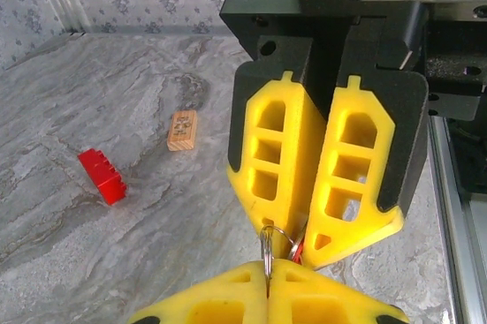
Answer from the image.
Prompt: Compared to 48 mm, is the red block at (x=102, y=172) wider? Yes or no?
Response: no

